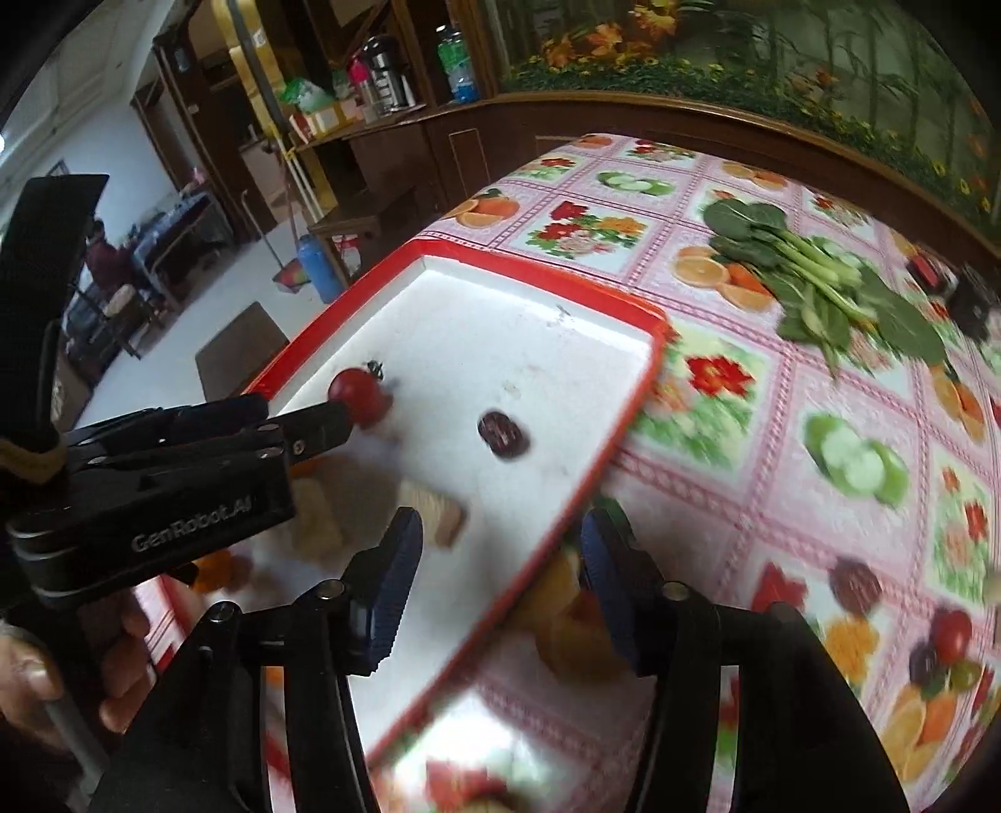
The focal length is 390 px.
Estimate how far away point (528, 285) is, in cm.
24.0
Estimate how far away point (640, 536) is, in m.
0.16
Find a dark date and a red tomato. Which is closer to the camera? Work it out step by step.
Dark date: pixel (503, 434), depth: about 17.8 cm
Red tomato: pixel (361, 395), depth: about 19.8 cm
Compare the depths: 17.8 < 19.8
Closer to the camera: dark date
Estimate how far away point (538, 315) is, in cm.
24.0
